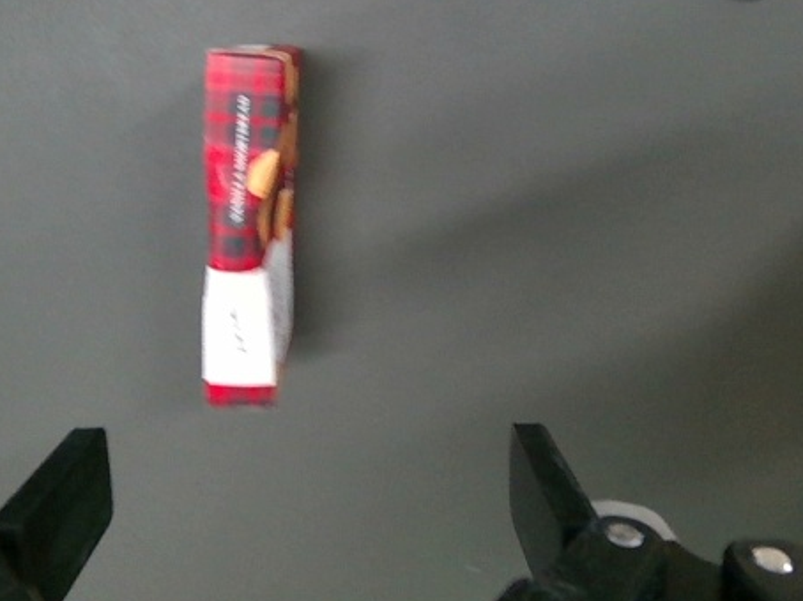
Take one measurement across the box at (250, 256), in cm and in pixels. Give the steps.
Real size ≈ 20.8 cm
Edge pixels: (248, 404), (254, 47)
Apparent size = sqrt((254 - 248)^2 + (404 - 47)^2) = 357 px
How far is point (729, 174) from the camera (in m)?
0.480
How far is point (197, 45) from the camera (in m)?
0.452
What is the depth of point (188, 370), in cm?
51.4
